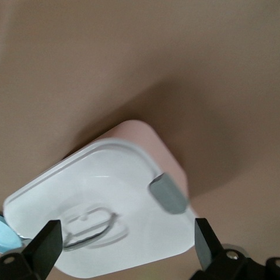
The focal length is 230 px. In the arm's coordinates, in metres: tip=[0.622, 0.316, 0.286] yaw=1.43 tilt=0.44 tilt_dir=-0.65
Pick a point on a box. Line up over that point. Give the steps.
Box: pixel (106, 186)
Where the gripper would land: (170, 99)
Gap right in the picture ≈ -0.072 m
Gap up in the picture ≈ -0.088 m
Picture right, in the arm's axes = (cos(yaw), sin(yaw)) = (cos(1.43), sin(1.43)) = (0.140, 0.990)
Picture up, in the arm's axes = (-sin(yaw), cos(yaw)) = (-0.990, 0.140)
Move = gap right * picture right + gap up * picture up = -0.072 * (0.140, 0.990) + (-0.088) * (-0.990, 0.140) = (0.077, -0.084) m
Target = tip + move = (0.622, 0.316) + (0.077, -0.084) = (0.699, 0.232) m
Length of the move = sqrt(0.077^2 + (-0.084)^2) = 0.114 m
Lined up to begin with (within 0.02 m)? 0.114 >= 0.02, so no
